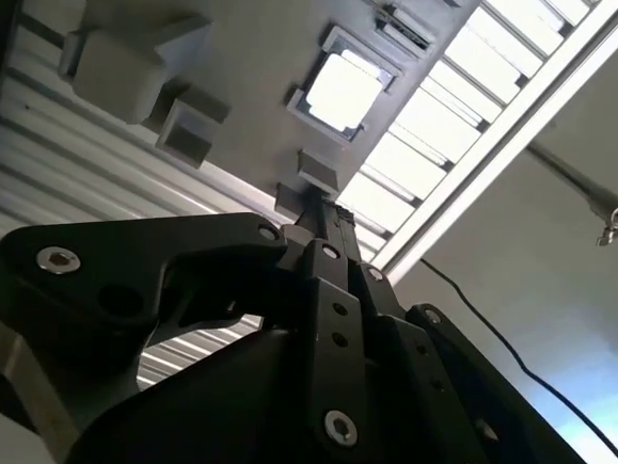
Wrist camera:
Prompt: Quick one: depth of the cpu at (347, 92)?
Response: 29.0 cm

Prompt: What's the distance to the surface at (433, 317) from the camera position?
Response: 11.6 cm

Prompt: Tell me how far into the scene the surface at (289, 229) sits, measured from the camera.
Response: 13.1 cm

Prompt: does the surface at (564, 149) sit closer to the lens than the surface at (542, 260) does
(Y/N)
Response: Y

